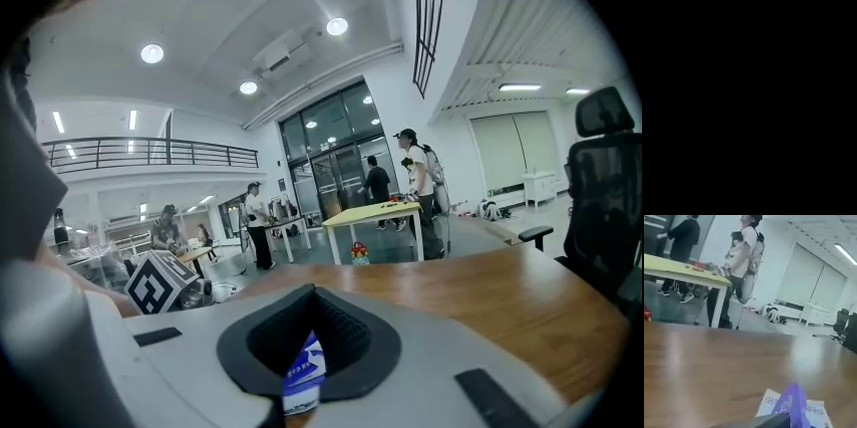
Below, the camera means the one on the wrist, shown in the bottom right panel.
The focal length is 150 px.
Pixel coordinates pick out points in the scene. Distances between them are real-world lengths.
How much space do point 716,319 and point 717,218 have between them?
311.7cm

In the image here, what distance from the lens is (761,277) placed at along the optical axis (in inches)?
176.23

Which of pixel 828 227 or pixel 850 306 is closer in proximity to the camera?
pixel 828 227

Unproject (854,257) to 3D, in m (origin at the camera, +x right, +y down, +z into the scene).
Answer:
(2.672, -1.913, 3.537)

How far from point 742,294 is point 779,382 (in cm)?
179.2

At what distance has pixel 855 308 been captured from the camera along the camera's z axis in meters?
4.890

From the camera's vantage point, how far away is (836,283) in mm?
5552

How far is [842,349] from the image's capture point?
57.2 cm

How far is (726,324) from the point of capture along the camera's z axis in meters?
2.018

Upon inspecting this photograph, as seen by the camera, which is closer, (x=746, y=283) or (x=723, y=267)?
(x=723, y=267)

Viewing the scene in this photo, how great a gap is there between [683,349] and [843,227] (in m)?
3.562

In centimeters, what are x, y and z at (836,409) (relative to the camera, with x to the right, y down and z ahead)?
(14.0, 16.2, 22.2)

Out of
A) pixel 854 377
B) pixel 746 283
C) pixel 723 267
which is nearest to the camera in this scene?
pixel 854 377

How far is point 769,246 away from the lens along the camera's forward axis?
4220 millimetres

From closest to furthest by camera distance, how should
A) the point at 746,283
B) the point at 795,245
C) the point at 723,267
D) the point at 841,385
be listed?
the point at 841,385 → the point at 723,267 → the point at 746,283 → the point at 795,245

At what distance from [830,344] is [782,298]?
15.055 feet

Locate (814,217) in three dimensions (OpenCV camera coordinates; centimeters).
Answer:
(103.0, -208.0, 263.8)

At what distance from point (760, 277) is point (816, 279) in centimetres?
217.3

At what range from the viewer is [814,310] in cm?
509.9

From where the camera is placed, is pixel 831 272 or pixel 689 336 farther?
pixel 831 272

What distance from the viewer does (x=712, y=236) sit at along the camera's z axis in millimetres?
3723

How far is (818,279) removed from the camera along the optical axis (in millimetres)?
5268

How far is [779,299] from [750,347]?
4757 mm
